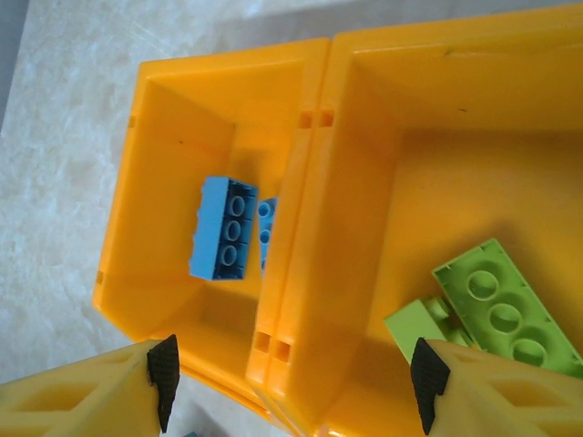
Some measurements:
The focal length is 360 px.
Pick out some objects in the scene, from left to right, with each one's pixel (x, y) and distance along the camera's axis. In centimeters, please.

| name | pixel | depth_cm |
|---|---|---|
| blue toy brick | [226, 211] | 22.6 |
| orange plastic bin | [249, 116] | 22.9 |
| blue toy brick | [266, 208] | 21.6 |
| green toy brick | [428, 319] | 15.0 |
| orange plastic bin | [437, 141] | 18.6 |
| green toy brick | [495, 303] | 15.6 |

